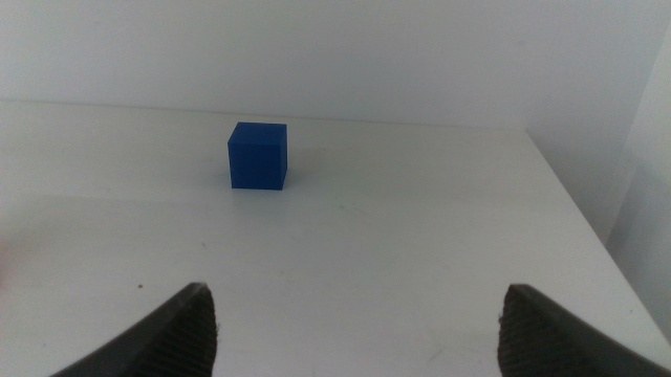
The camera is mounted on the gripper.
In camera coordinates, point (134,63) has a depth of 632 mm.
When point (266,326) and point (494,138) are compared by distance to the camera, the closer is point (266,326).
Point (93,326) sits 311 mm from the camera.
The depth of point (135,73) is 639 mm.
